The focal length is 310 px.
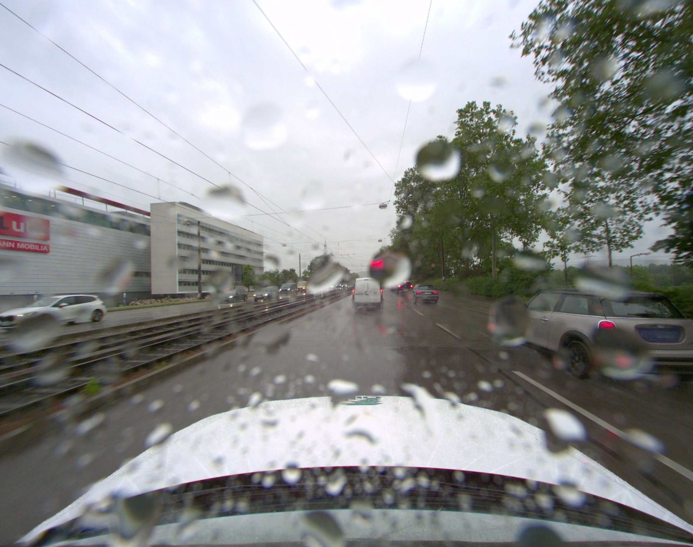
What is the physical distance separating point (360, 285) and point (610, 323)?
39.8 feet

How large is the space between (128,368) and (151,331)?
254 inches

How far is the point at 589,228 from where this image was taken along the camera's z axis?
14.9 m

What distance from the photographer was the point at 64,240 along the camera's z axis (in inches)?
2837

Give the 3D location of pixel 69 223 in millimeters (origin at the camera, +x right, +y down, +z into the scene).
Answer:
(-64810, -11409, 73170)

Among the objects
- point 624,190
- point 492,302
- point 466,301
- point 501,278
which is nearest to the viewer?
point 624,190

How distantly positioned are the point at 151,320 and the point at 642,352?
56.9ft

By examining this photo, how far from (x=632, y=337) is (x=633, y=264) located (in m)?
0.97

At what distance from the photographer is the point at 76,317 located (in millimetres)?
16262

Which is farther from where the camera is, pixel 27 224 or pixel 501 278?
pixel 27 224

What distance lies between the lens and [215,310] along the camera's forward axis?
67.9 ft

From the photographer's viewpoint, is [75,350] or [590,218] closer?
[75,350]

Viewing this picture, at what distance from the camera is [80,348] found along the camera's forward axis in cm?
988

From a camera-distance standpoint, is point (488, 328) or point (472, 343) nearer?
point (472, 343)

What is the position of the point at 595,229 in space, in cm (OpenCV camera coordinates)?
(1222, -215, 1483)

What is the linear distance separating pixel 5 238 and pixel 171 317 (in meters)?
73.1

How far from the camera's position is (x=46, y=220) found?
6854 cm

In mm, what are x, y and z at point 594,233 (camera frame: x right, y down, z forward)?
(11338, -1781, 13797)

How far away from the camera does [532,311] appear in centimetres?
596

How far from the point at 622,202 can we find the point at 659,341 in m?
10.5

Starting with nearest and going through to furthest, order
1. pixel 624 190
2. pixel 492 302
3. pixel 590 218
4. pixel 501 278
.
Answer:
pixel 624 190, pixel 590 218, pixel 492 302, pixel 501 278

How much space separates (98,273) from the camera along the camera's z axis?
7979 centimetres

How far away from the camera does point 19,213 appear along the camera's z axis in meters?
63.5
